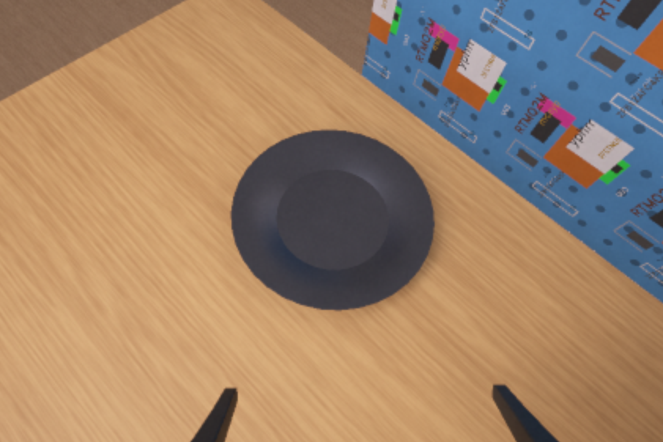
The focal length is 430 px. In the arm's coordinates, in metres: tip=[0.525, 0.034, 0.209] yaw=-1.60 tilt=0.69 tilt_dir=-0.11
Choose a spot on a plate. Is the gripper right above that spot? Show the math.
Plate: at (333, 219)
Spot straight below the gripper: (327, 417)
Error right in the picture ≈ 0.006 m
Error up in the picture ≈ 0.178 m
Picture right, in the arm's axes = (cos(yaw), sin(yaw)) = (cos(-1.60), sin(-1.60)) = (-0.029, -1.000)
Picture up, in the arm's axes = (-sin(yaw), cos(yaw)) = (1.000, -0.029)
Move = error right × picture right + error up × picture up = 0.006 × (-0.029, -1.000) + 0.178 × (1.000, -0.029) = (0.178, -0.011) m
New position = tip + move = (0.525, 0.034) + (0.178, -0.011) = (0.703, 0.023) m
Length of the move = √(0.178² + (-0.011)²) = 0.178 m
Lined up (within 0.02 m)? 0.178 ≥ 0.02, so no
